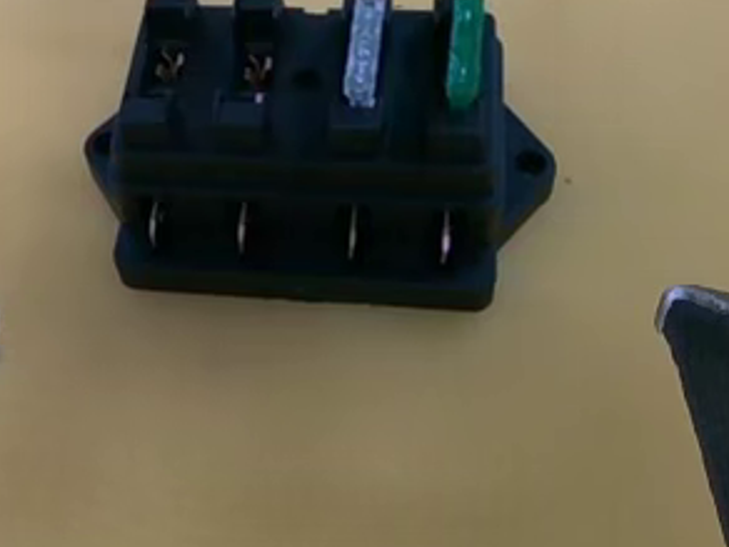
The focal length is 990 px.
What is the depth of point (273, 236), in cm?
15.6
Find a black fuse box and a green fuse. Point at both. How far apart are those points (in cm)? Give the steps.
Black fuse box: at (288, 156), depth ≈ 14.3 cm
Green fuse: at (465, 63), depth ≈ 13.8 cm
Gap across the image ≈ 2.8 cm
Depth gap = 14.3 - 13.8 = 0.5 cm
Straight-line distance = √(gap across the image² + depth gap²) = √(2.8² + 0.5²) = 2.8 cm
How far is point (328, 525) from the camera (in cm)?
14.4
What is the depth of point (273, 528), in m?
0.14
